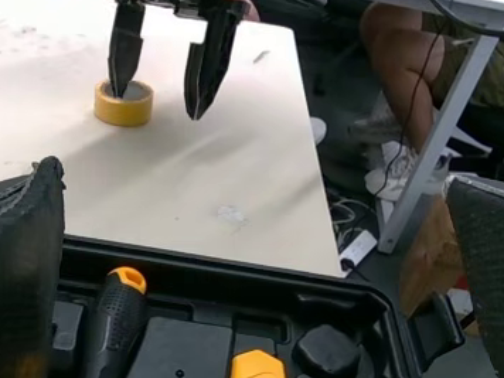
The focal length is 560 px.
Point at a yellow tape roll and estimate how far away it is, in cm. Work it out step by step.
Position in the image: (130, 111)
Edge pixels: (95, 104), (152, 104)
Size in the image = 152 − 95 = 57 px
Real size ≈ 4.4 cm
Distance from the camera = focal length × real size ÷ size in the image = 560 × 4.4 ÷ 57 = 43.2 cm
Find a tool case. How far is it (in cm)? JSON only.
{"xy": [354, 360], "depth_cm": 24.6}
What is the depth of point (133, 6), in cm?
38.4
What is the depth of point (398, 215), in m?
1.44
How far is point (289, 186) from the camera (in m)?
0.41
